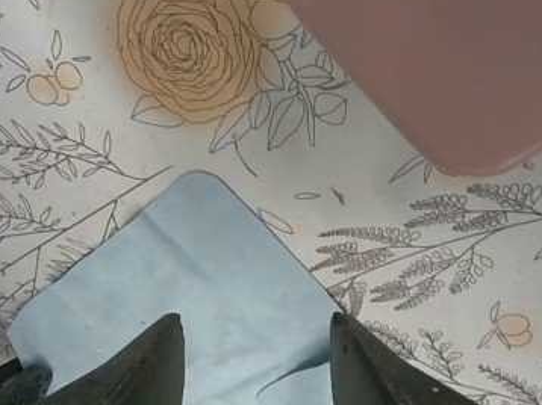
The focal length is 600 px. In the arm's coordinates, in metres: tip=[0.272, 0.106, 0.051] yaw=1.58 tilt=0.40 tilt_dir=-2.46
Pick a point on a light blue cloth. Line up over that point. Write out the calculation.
Light blue cloth: at (199, 259)
Where the gripper would land: (290, 244)
Offset right in the picture ≈ -0.030 m
Offset up in the picture ≈ -0.010 m
Picture right, in the arm's axes = (cos(yaw), sin(yaw)) = (cos(1.58), sin(1.58)) = (-0.009, 1.000)
Picture up, in the arm's axes = (-sin(yaw), cos(yaw)) = (-1.000, -0.009)
Move = offset right × picture right + offset up × picture up = -0.030 × (-0.009, 1.000) + (-0.010) × (-1.000, -0.009) = (0.010, -0.030) m
New position = tip + move = (0.272, 0.106) + (0.010, -0.030) = (0.282, 0.076) m
Distance to move = √(0.010² + (-0.030)²) = 0.032 m
Lined up before moving (within 0.02 m)? 0.032 ≥ 0.02, so no
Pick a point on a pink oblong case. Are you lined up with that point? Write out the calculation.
Pink oblong case: at (491, 12)
Where the gripper would land: (290, 244)
Offset right in the picture ≈ 0.044 m
Offset up in the picture ≈ 0.075 m
Picture right, in the arm's axes = (cos(yaw), sin(yaw)) = (cos(1.58), sin(1.58)) = (-0.009, 1.000)
Picture up, in the arm's axes = (-sin(yaw), cos(yaw)) = (-1.000, -0.009)
Move = offset right × picture right + offset up × picture up = 0.044 × (-0.009, 1.000) + 0.075 × (-1.000, -0.009) = (-0.075, 0.043) m
New position = tip + move = (0.272, 0.106) + (-0.075, 0.043) = (0.197, 0.149) m
Distance to move = √((-0.075)² + 0.043²) = 0.086 m
Lined up (within 0.02 m)? 0.086 ≥ 0.02, so no
